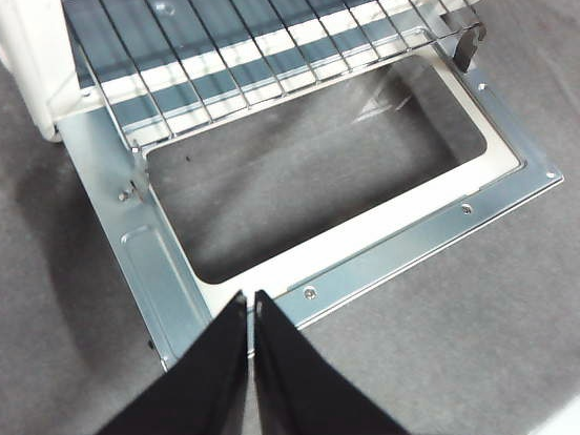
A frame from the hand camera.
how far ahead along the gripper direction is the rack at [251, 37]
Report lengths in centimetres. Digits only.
20.9
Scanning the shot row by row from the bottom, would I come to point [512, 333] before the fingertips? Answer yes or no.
Yes.
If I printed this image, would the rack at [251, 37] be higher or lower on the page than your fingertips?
Higher.
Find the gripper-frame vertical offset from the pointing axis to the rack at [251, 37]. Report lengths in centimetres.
up by 5.7
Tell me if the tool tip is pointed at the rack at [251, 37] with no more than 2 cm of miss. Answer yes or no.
No.
